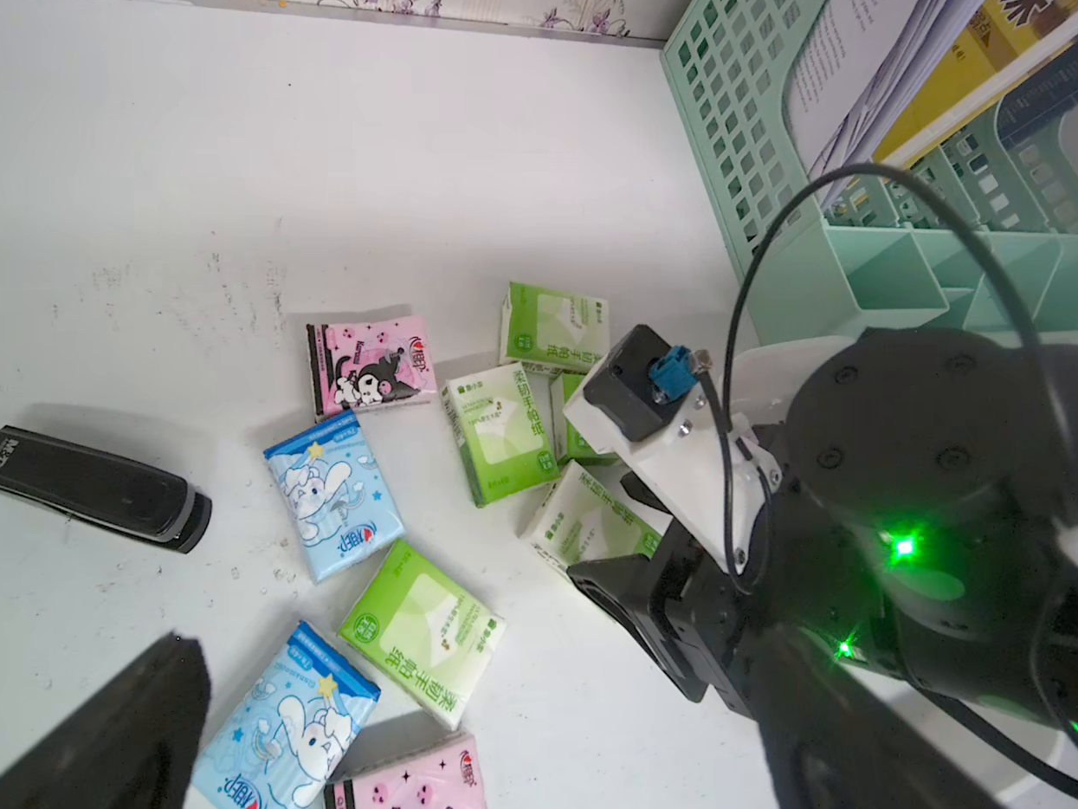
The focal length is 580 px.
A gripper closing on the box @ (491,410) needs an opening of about 2 inches.
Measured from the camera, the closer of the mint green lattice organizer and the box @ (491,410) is the box.
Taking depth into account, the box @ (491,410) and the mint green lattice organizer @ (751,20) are 15 inches apart.
